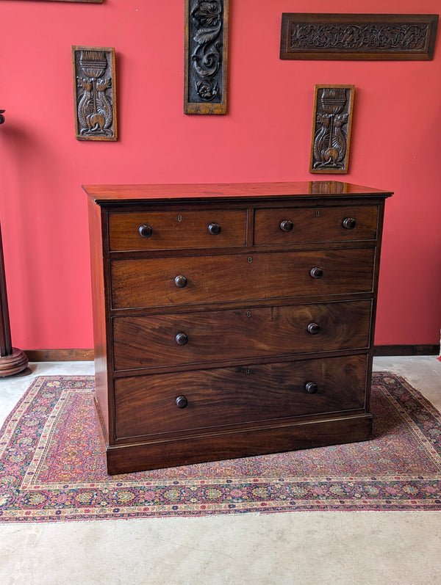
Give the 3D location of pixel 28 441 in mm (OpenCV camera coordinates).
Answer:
(-837, 649, 2602)

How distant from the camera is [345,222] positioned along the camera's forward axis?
244cm

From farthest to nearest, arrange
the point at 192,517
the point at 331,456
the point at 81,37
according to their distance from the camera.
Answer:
the point at 81,37
the point at 331,456
the point at 192,517

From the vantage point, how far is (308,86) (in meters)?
3.27

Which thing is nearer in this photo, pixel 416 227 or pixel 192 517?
pixel 192 517

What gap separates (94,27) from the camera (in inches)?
120

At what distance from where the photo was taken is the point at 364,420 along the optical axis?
2.68 m

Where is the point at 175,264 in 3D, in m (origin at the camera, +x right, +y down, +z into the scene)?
(-0.17, -0.11, 2.29)

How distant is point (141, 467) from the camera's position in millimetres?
2416

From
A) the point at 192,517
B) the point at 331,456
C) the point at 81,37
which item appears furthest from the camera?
the point at 81,37

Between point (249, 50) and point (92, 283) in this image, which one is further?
point (249, 50)

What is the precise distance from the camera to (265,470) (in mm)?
2439

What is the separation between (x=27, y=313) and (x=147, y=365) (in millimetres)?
1335

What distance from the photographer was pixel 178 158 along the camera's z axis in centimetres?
328

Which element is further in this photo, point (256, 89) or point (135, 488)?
point (256, 89)

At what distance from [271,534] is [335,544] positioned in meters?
0.22

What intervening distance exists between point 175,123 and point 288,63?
0.69 m

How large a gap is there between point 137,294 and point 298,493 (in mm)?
979

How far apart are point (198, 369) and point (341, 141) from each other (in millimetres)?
1664

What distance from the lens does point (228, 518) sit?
6.99ft

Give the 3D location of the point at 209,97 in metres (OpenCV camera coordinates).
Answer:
(-0.06, -1.05, 3.20)

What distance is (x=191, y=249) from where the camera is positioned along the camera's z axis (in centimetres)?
230

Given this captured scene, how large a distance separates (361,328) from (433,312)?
50.2 inches
